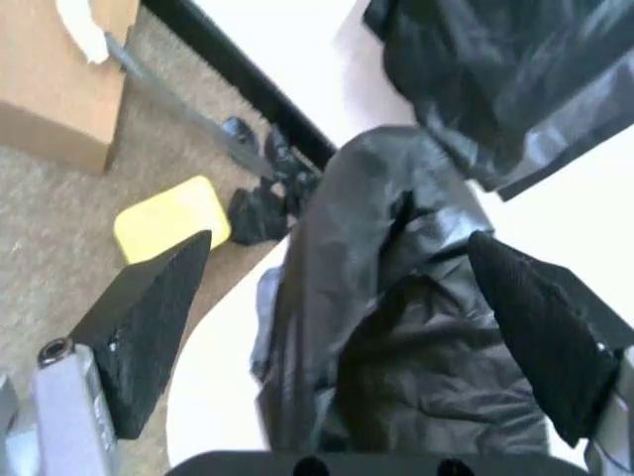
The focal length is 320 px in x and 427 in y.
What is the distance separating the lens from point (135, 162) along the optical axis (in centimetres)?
37.2

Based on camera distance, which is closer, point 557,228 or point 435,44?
point 435,44

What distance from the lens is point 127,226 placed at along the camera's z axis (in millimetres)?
328

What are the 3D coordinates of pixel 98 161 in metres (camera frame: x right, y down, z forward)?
(-0.223, -0.061, 0.324)

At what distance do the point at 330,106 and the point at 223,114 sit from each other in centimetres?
15.9

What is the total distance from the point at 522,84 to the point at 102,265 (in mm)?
445

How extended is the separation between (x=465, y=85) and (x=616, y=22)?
12.3 centimetres

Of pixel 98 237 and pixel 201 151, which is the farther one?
pixel 201 151

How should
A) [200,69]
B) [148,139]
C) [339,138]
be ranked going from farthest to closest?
[339,138] → [200,69] → [148,139]

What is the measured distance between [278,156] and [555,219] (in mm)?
470

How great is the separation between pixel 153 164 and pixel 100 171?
61 mm

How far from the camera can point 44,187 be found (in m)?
0.31

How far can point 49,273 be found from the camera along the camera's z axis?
296 millimetres

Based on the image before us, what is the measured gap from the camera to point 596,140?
1.307 feet

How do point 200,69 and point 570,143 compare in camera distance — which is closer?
point 570,143

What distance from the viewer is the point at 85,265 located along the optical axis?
31.6 centimetres

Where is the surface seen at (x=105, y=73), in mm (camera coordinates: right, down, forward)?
(-211, -125, 316)

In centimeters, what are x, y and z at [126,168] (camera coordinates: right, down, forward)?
(-21.8, -6.2, 36.4)

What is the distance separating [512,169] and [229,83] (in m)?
0.40

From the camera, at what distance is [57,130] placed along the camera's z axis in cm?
28.8

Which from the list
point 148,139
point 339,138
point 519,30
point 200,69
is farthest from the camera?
point 339,138

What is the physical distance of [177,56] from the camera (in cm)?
44.0

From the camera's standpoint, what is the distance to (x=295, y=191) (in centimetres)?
51.8
